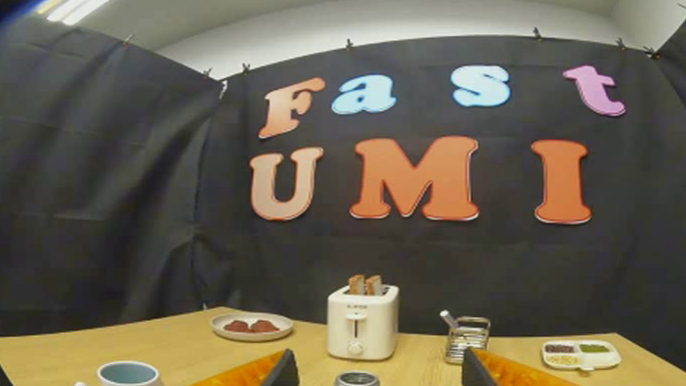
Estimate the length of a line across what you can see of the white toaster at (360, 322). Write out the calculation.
True span ≈ 13.5 cm
Edge pixels: (326, 322), (397, 322)
Span in the image = 397 - 326 = 71 px
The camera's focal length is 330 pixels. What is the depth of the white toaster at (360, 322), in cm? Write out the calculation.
Depth = focal length * true span / span in the image = 330 * 13.5 / 71 = 62.7 cm
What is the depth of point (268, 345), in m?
0.705
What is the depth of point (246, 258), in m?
1.111
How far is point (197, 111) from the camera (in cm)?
109.7
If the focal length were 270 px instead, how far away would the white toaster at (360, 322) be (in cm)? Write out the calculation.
Depth = focal length * true span / span in the image = 270 * 13.5 / 71 = 51.3 cm
